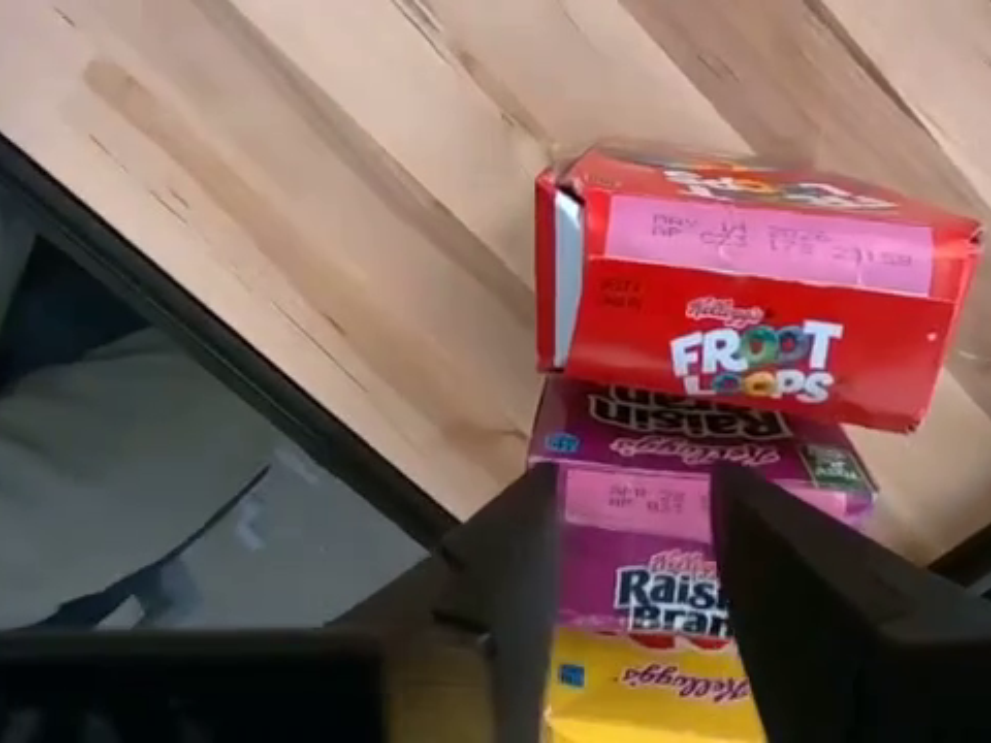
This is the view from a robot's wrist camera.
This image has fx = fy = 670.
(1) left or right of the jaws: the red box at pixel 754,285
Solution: To center on the red box at pixel 754,285, the arm must translate right.
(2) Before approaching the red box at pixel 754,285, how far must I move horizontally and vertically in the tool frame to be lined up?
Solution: The in-plane displacement from the gripper axis to the red box at pixel 754,285 amounts to 1.8 centimetres right and 2.9 centimetres up.
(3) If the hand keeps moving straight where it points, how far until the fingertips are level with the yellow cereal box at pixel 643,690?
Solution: The yellow cereal box at pixel 643,690 lies ahead of the gripper tips, along the gripper axis, by 2.4 centimetres.
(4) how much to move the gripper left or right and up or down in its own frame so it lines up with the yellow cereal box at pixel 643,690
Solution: In the end effector's frame, pointing the fingers straight at the yellow cereal box at pixel 643,690 calls for a shift of 0.3 centimetres right and 6.9 centimetres down.
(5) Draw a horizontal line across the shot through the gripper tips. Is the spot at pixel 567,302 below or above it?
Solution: In the shot, the spot at pixel 567,302 is above the gripper tips.
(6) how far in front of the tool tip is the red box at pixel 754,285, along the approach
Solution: The fingertips would come level with the red box at pixel 754,285 after a forward move of 1.5 centimetres.
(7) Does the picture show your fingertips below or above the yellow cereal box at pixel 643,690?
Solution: In the picture, the fingertips are above the yellow cereal box at pixel 643,690.
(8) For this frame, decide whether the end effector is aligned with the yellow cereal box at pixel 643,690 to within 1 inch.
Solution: nope
